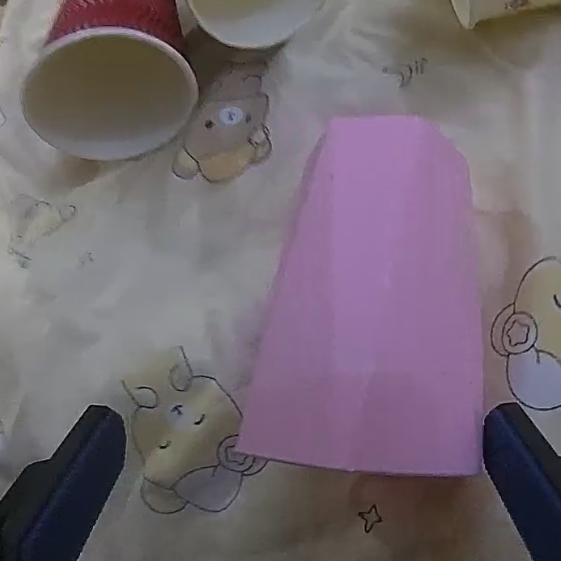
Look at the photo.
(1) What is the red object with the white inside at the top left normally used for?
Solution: Holding drinks
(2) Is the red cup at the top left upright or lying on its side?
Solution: The red cup is lying on its side.
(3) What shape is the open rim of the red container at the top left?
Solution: Round
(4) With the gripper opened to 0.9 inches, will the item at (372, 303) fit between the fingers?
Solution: No.
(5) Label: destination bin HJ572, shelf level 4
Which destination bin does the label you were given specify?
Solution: Bin HJ572
